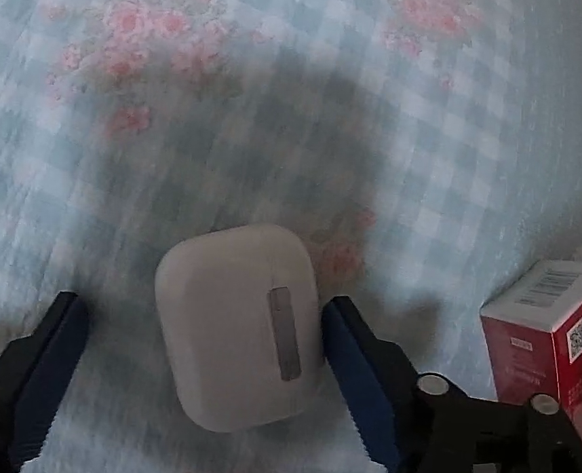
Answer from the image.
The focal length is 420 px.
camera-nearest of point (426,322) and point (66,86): point (66,86)
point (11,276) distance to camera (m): 0.089
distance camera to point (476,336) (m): 0.129
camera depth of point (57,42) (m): 0.092
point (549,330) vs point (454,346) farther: point (454,346)
